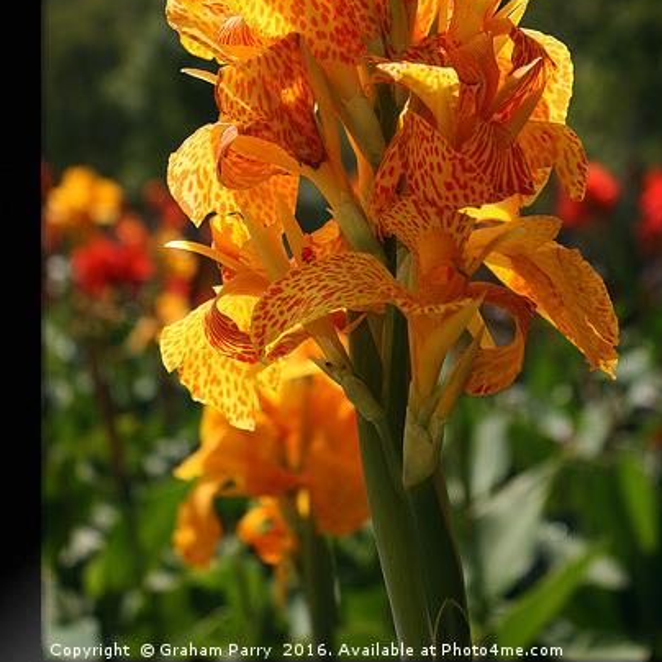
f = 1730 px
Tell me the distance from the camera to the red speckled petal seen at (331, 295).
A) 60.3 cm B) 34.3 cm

A

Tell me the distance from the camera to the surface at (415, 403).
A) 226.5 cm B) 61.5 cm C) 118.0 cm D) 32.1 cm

B

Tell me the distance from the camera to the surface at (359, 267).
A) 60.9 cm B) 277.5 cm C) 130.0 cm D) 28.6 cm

A

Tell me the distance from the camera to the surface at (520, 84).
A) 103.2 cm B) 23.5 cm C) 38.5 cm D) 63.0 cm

D

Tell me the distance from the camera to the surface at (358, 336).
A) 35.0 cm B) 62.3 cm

B

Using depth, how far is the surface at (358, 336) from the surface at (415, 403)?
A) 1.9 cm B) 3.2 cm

B

